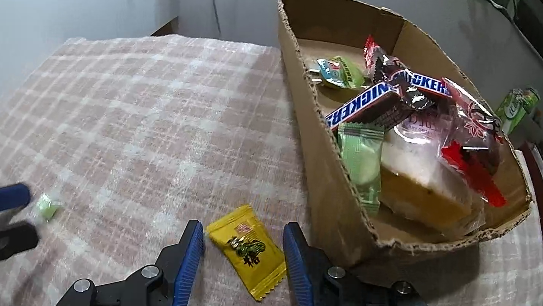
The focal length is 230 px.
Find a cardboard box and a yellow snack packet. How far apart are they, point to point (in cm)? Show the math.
Cardboard box: at (318, 25), depth: about 21.7 cm
Yellow snack packet: at (238, 234), depth: about 11.8 cm
Difference across the image: about 21.4 cm
Depth difference = 21.7 - 11.8 = 9.9 cm
Distance = sqrt(difference across the image^2 + depth difference^2) = sqrt(21.4^2 + 9.9^2) = 23.6 cm
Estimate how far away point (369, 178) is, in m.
0.094
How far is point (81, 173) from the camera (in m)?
0.142
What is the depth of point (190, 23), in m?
0.604
